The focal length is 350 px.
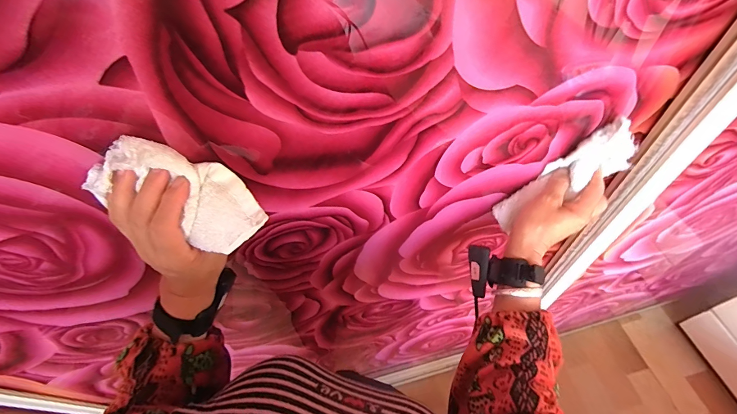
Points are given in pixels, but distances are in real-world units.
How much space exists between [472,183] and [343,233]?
18.6 cm

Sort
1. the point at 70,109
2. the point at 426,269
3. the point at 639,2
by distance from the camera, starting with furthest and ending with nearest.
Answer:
the point at 426,269
the point at 639,2
the point at 70,109

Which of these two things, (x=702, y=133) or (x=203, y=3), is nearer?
(x=203, y=3)

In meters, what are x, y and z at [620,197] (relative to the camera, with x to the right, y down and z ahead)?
(0.379, -0.015, 0.523)

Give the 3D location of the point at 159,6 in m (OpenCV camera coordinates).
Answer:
(-0.133, -0.127, 0.220)

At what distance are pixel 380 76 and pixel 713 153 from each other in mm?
504

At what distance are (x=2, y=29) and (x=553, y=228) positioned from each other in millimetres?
518

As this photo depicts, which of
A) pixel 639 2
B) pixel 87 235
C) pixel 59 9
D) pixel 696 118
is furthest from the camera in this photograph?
pixel 696 118

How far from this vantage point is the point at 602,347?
4.482ft

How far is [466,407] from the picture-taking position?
0.421 meters

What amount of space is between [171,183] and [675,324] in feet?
6.059

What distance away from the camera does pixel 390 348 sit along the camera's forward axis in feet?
3.323

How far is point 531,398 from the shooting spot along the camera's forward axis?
36.7 cm

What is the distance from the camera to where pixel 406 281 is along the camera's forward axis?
663mm

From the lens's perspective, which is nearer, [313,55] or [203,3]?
[203,3]

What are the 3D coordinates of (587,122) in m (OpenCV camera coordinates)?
(0.263, -0.102, 0.418)

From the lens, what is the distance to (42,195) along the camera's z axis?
1.017ft

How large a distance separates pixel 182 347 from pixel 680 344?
178.0cm

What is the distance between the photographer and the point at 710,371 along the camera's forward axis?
1280 millimetres

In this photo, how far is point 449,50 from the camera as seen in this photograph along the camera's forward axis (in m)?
0.297

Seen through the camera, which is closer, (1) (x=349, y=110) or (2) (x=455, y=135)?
(1) (x=349, y=110)

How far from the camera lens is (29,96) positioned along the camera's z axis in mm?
236

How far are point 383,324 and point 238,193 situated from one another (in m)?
0.612
